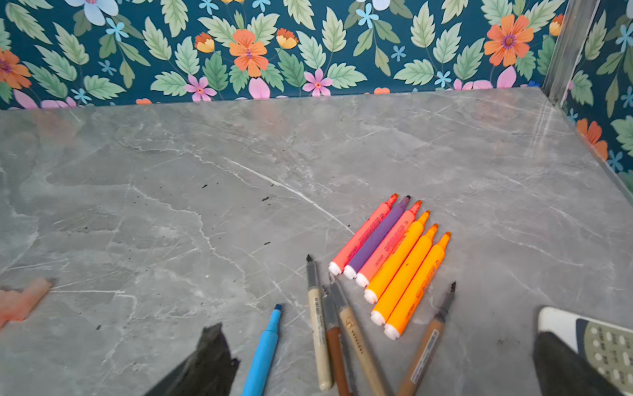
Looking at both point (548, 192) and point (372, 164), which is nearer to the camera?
point (548, 192)

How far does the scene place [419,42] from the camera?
50.5 cm

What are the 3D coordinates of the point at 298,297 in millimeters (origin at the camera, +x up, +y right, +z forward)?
(-91, -14, 316)

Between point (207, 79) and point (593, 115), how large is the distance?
70.6 centimetres

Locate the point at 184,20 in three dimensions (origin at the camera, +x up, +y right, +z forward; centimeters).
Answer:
(29.9, -23.0, 57.8)

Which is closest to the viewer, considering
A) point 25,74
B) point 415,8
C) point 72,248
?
point 72,248

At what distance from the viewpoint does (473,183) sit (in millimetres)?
364

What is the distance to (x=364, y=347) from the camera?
26.4cm

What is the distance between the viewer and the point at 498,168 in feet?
1.22

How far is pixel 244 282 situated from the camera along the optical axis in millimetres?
342

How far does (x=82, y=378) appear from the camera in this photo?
1.025 ft

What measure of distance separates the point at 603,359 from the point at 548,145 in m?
0.28

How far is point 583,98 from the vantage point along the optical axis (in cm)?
43.4

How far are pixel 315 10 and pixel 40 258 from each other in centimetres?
48.8

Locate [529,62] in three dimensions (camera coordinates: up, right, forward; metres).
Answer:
(0.230, 0.389, 0.479)

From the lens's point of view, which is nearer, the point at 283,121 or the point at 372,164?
the point at 372,164

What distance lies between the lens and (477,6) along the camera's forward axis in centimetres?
44.7

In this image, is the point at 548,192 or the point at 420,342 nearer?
the point at 420,342

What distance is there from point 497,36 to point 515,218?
0.33m

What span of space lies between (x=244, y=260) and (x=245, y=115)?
30.6 cm

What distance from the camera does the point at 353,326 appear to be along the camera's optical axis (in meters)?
0.28

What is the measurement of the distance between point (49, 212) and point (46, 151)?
183 mm

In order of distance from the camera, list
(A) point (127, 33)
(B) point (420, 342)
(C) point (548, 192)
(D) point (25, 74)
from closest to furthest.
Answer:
(B) point (420, 342), (C) point (548, 192), (A) point (127, 33), (D) point (25, 74)
